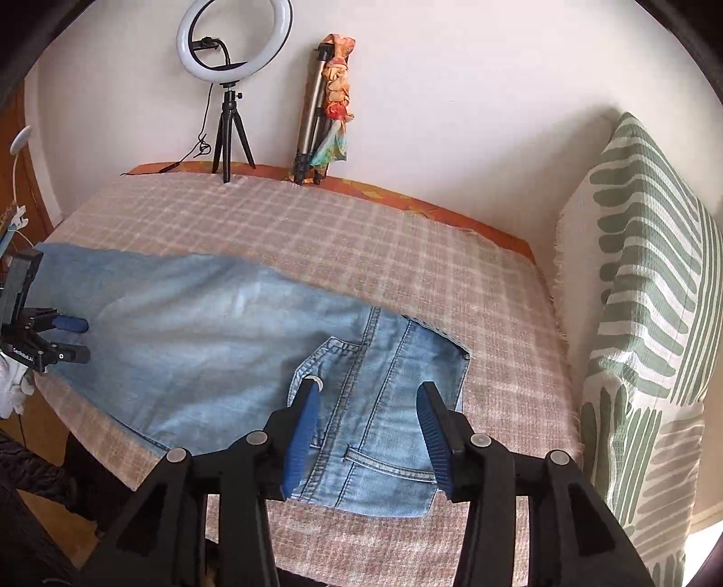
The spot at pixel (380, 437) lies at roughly 225mm from the camera.
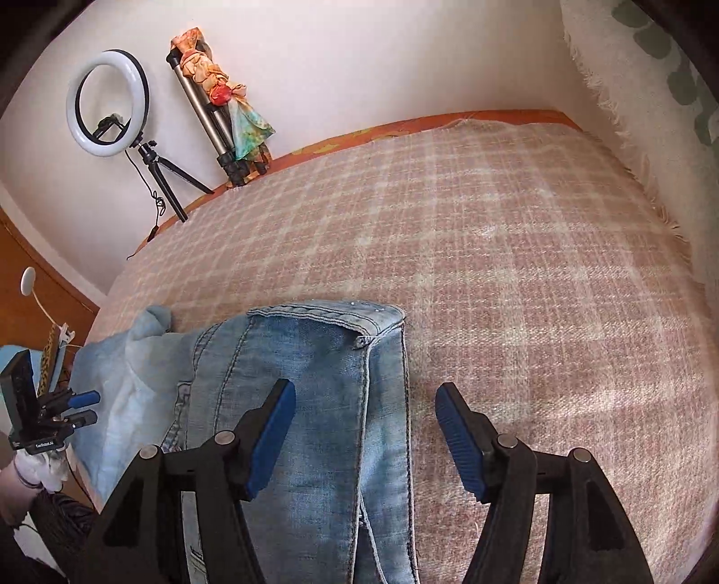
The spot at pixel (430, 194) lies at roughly 212mm from the camera.
